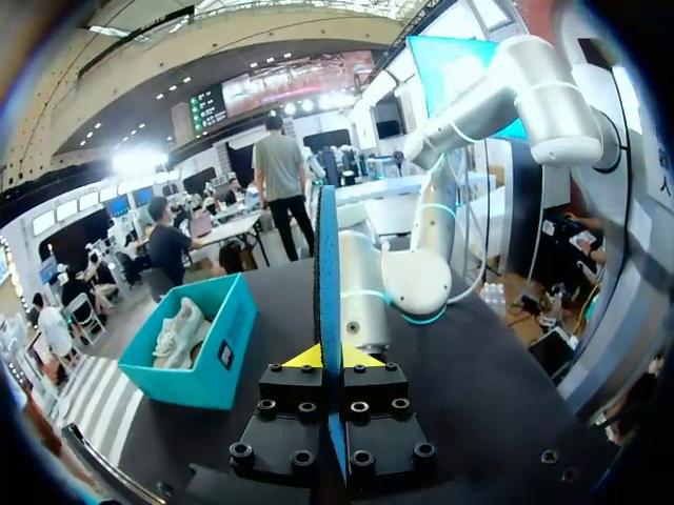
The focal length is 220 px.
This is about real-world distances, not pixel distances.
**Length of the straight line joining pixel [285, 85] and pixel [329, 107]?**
About 138.2 cm.

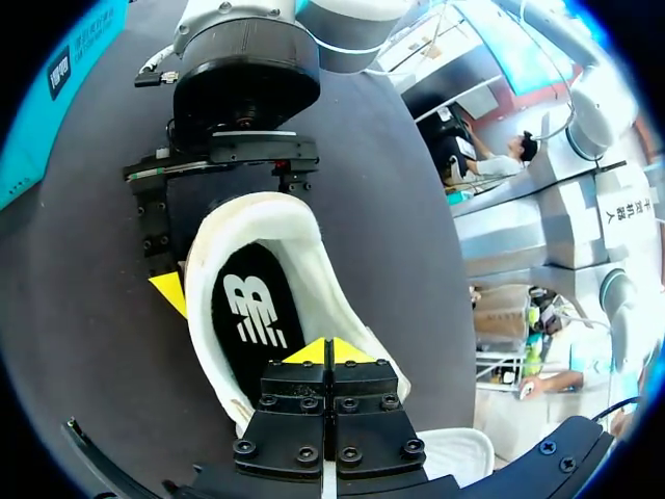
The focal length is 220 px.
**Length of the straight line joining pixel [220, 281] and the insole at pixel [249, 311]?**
About 2.7 cm.

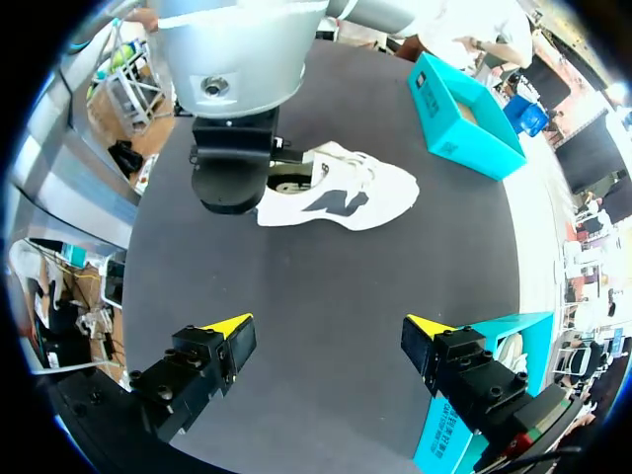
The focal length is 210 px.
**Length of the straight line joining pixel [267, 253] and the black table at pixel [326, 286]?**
About 11.0 cm.

